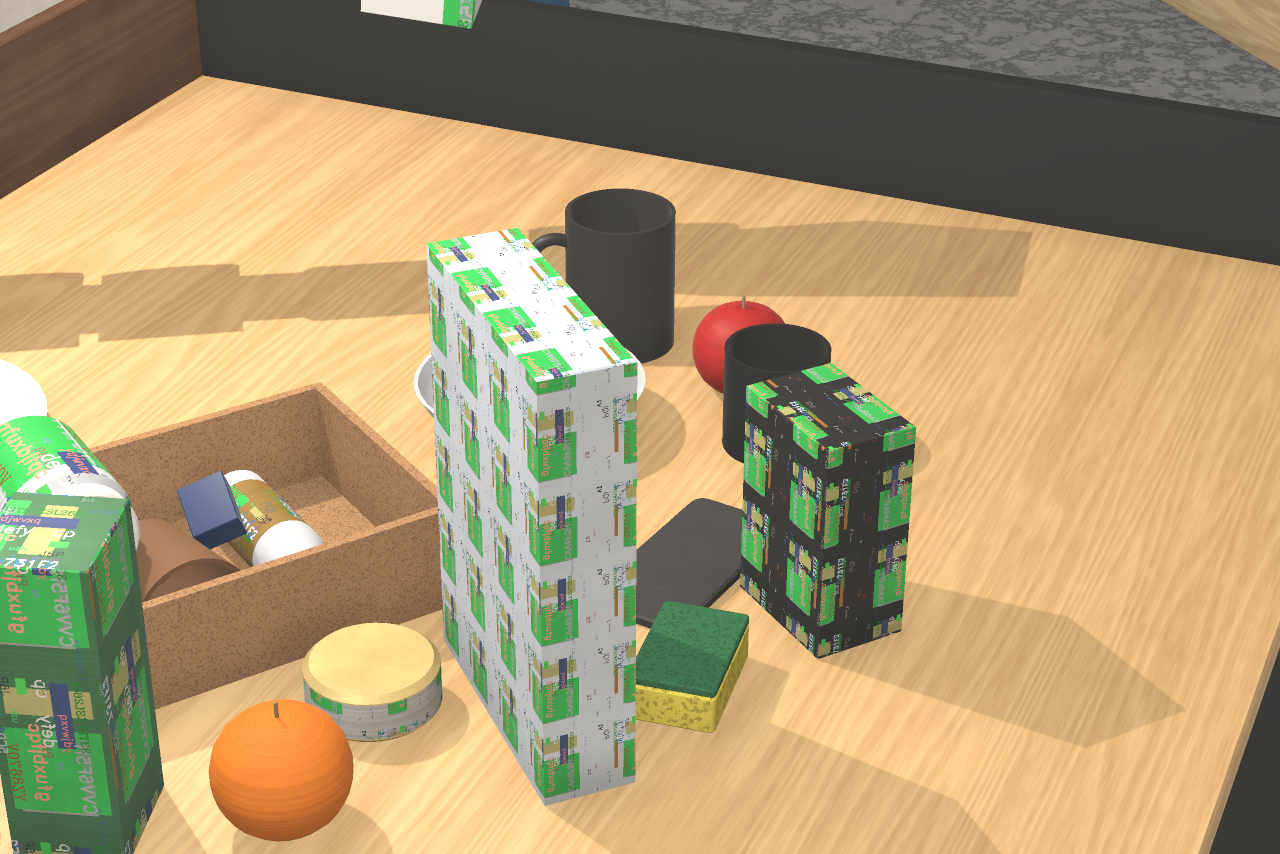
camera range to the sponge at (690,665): 4.7 feet.
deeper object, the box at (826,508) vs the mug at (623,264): The mug.
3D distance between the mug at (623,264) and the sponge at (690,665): 1.5 feet.
